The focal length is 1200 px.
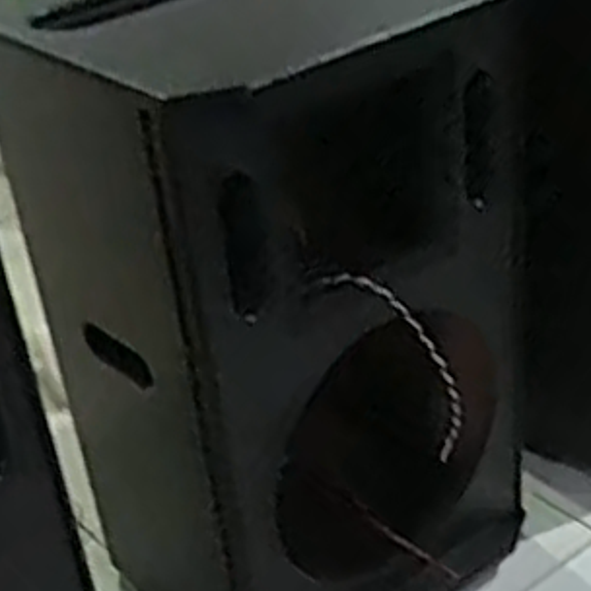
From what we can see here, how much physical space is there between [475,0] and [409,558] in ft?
1.674

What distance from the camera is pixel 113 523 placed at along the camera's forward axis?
1200 millimetres

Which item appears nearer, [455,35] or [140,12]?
[455,35]

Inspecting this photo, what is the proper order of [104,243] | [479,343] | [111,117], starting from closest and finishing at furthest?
1. [111,117]
2. [104,243]
3. [479,343]

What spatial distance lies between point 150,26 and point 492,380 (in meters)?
0.492

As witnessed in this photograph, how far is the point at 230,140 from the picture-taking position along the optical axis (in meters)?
0.909

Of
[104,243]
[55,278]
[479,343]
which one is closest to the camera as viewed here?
[104,243]

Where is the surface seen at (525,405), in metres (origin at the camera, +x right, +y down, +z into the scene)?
(0.250, 0.119, 1.292)

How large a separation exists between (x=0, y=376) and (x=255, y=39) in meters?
0.498

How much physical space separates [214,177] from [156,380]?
18.6 centimetres

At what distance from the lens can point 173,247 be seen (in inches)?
34.46

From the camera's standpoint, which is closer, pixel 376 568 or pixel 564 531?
pixel 376 568

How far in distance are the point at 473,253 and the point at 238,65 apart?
0.284 meters

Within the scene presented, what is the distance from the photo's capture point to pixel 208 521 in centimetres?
102.6

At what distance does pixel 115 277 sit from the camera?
0.964 m

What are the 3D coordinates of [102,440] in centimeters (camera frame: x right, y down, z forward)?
(-18.0, 13.5, 112.4)

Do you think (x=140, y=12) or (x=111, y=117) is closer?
(x=111, y=117)

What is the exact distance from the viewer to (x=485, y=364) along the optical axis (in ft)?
4.163

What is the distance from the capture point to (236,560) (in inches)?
40.52

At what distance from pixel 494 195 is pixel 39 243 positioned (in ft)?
1.338

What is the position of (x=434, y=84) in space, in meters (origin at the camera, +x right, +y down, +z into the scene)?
(0.120, -0.180, 1.050)

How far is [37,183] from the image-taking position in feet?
3.276

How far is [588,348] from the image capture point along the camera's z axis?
1.270 metres
